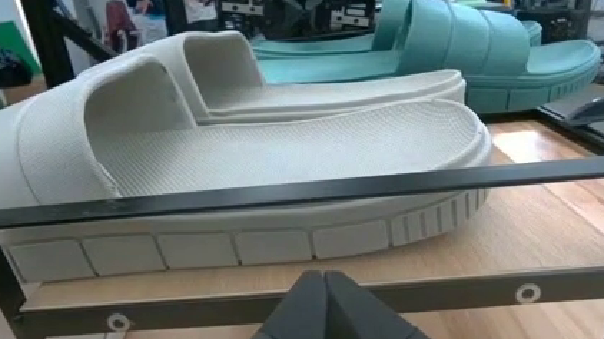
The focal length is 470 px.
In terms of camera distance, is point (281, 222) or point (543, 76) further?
point (543, 76)

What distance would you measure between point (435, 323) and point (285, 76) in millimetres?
209

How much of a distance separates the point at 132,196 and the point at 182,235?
0.021 meters

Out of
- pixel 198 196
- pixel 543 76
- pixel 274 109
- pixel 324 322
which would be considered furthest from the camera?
pixel 543 76

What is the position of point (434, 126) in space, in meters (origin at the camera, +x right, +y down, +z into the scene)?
(0.050, -0.016, 0.181)

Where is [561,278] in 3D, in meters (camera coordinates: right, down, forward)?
(0.078, 0.033, 0.141)

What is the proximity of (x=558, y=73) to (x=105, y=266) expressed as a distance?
283 millimetres

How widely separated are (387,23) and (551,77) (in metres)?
0.141

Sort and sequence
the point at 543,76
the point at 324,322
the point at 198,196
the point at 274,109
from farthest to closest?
the point at 543,76
the point at 274,109
the point at 198,196
the point at 324,322

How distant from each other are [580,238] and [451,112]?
6.4 centimetres

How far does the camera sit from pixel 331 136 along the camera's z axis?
0.630 ft

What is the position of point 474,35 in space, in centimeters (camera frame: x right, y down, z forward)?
(10.3, -8.0, 29.1)

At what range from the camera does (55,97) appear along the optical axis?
15.2 centimetres

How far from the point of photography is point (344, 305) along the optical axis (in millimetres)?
85

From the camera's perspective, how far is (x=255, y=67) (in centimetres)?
30.3

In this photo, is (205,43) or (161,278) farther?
(205,43)

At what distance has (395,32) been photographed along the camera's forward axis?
15.26 inches

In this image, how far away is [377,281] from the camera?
14.3 centimetres

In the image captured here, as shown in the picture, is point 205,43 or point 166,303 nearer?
point 166,303

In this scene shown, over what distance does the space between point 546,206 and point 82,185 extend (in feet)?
0.529

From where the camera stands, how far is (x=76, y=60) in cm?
72.6

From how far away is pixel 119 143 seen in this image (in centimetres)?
20.1

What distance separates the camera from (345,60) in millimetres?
360
